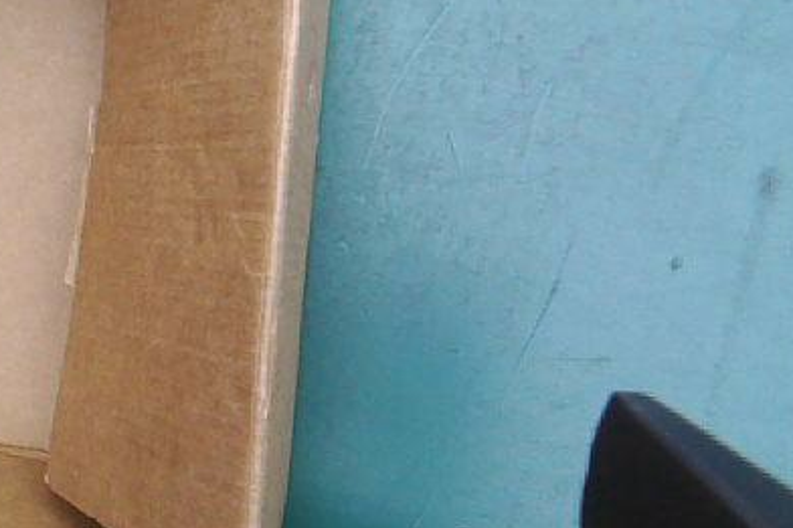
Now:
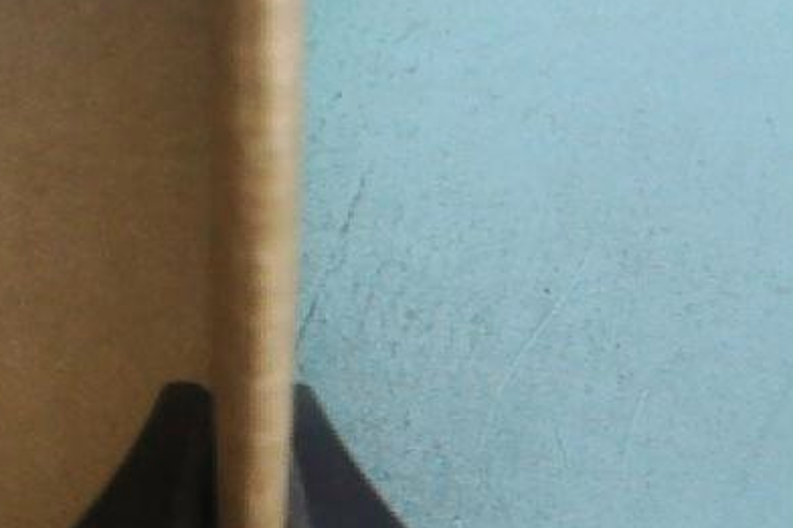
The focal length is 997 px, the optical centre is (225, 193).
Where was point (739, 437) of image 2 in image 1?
[655, 123]
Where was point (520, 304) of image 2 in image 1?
[410, 3]
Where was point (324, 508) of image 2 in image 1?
on the gripper
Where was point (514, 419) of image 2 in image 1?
[404, 131]
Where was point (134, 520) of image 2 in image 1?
on the gripper
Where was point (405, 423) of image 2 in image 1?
hidden
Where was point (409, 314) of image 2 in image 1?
hidden
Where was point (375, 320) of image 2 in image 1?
hidden
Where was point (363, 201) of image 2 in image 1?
out of view
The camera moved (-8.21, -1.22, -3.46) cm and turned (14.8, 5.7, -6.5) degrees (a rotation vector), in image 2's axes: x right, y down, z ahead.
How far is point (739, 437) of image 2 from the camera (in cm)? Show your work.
Same point in image 1: (655, 123)
Lens distortion: small
Corrected for the turn = (655, 123) rotated by (-14.8, -5.7, 6.5) degrees = (540, 424)
Parallax in x = 540 - 739 = -199 px
Pixels from centre = 540 - 225 = 315 px
Depth = (focal length × move right - pixels from centre × move ahead) / parallax = (997 × (-8.21) - 315 × (-3.46)) / (-199) = (-8185.37 - (-1089.9)) / (-199) = -7095.47 / (-199) = 35.7 cm
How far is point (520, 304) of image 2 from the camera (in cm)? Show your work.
Same point in image 1: (410, 3)
Lens distortion: small
Corrected for the turn = (410, 3) rotated by (-14.8, -5.7, 6.5) degrees = (312, 279)
Parallax in x = 312 - 520 = -208 px
Pixels from centre = 312 - 225 = 87 px
Depth = (focal length × move right - pixels from centre × move ahead) / parallax = (997 × (-8.21) - 87 × (-3.46)) / (-208) = (-8185.37 - (-301.02)) / (-208) = -7884.35 / (-208) = 37.9 cm
